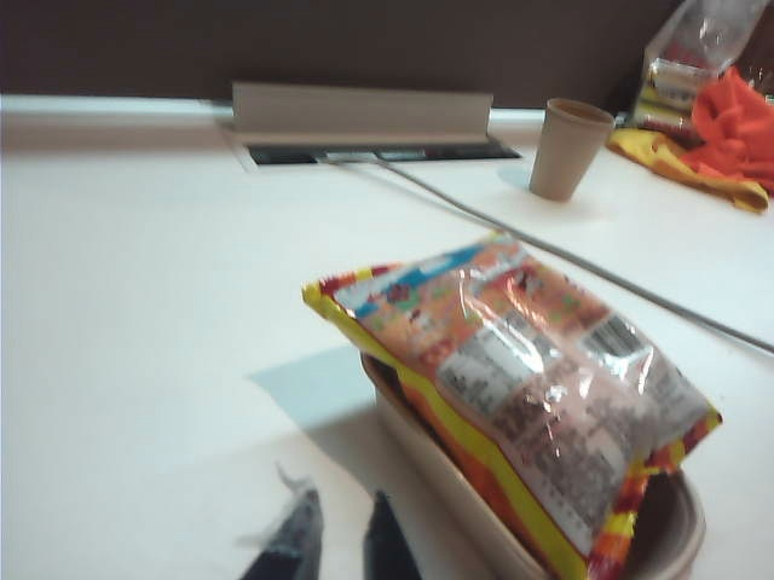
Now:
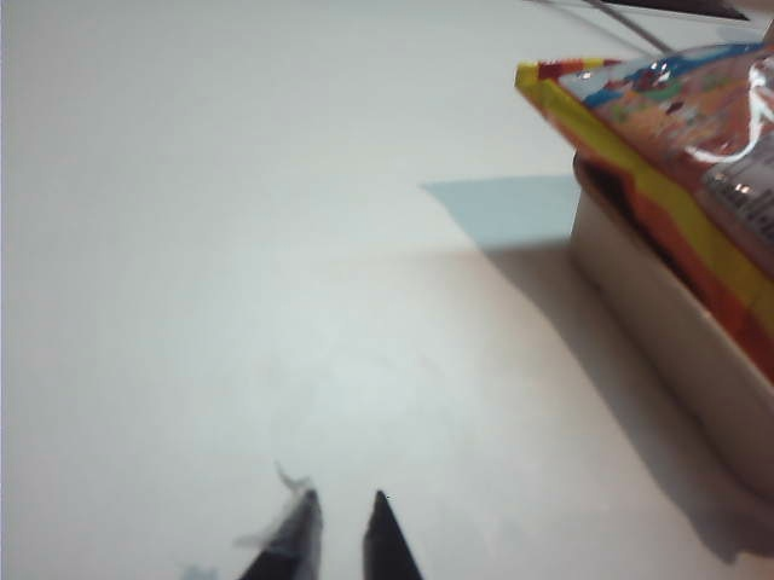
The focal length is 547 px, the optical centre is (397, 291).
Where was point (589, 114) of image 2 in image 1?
[358, 325]
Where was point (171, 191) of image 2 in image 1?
[3, 437]
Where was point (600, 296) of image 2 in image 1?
[405, 452]
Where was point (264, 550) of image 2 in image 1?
on the gripper
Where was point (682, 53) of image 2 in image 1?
[420, 266]
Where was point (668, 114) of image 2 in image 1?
[411, 321]
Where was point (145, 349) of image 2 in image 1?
out of view
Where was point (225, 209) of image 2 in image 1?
[58, 444]
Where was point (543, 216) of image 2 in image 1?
[356, 384]
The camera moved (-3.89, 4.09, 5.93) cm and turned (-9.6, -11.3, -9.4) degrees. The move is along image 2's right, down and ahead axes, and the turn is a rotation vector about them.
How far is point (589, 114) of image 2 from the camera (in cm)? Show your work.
In image 1: (358, 325)
Lens distortion: small
With the camera's turn undone = (358, 325) rotated by (9.6, 11.3, 9.4) degrees = (469, 235)
Parallax in y = 235 - 114 = 121 px
Pixels from centre = 235 - 291 = -56 px
Depth = (focal length * move down - pixels from centre * move ahead) / parallax = (547 * 4.09 - (-56) * 5.93) / 121 = (2237.23 - (-332.08)) / 121 = 2569.31 / 121 = 21.2 cm
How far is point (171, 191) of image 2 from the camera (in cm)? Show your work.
In image 1: (3, 437)
Lens distortion: small
With the camera's turn undone = (3, 437) rotated by (9.6, 11.3, 9.4) degrees = (145, 283)
Parallax in y = 283 - 191 = 92 px
Pixels from centre = 283 - 291 = -8 px
Depth = (focal length * move down - pixels from centre * move ahead) / parallax = (547 * 4.09 - (-8) * 5.93) / 92 = (2237.23 - (-47.44)) / 92 = 2284.67 / 92 = 24.8 cm
